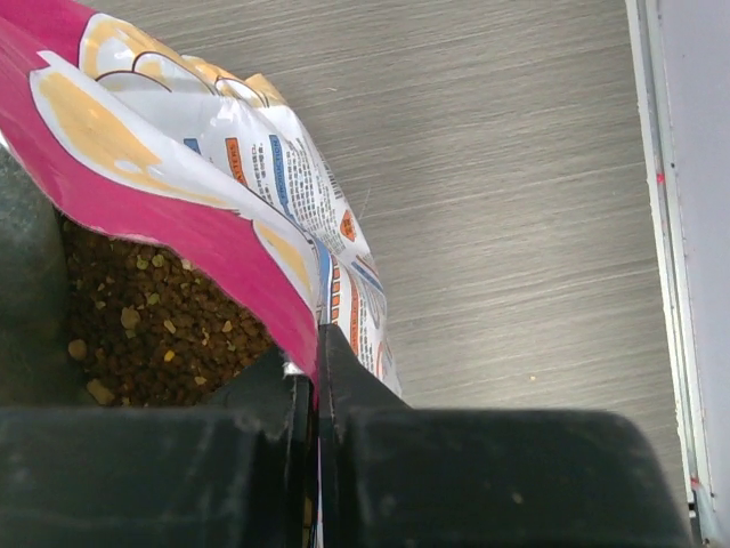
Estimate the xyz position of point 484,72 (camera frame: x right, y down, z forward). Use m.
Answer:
(0.097, -0.165, 0.412)

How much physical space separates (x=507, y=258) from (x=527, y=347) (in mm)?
79

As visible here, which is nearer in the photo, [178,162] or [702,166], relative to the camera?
[178,162]

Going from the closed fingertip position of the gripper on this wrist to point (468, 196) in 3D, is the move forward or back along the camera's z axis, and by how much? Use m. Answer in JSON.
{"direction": "forward", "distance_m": 0.270}

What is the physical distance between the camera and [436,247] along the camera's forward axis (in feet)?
1.37

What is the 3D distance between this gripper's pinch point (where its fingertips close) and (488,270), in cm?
30.0

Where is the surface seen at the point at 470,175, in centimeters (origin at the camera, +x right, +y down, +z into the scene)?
(8.7, -8.2, 41.7)

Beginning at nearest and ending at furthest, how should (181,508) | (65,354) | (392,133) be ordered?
(181,508) < (65,354) < (392,133)

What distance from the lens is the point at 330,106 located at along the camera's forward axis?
40.2cm

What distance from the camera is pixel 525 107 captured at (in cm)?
41.8

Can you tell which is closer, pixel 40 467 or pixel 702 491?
pixel 40 467

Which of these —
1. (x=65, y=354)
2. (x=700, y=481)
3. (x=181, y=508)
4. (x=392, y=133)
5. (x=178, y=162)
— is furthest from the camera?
(x=700, y=481)

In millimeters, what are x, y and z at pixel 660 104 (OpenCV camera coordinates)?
(247, -142, 431)

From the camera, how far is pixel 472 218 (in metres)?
0.42

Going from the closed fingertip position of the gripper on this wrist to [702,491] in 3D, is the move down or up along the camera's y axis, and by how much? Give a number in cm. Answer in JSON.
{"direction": "down", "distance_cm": 17.8}

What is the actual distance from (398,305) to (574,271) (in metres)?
0.15

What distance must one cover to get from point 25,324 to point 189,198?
0.544ft

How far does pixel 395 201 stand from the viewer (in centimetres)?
41.3

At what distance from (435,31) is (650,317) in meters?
0.30

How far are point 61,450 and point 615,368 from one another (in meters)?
0.48

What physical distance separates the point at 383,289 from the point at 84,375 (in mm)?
232

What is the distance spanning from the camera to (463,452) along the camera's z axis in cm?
3.4

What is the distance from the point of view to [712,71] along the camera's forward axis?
0.41 metres

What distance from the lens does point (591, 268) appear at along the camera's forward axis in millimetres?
433

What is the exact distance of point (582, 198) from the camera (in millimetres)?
428

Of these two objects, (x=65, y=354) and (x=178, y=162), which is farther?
(x=65, y=354)

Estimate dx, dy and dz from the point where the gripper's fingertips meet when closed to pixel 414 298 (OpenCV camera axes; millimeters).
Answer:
(56, 3, 271)
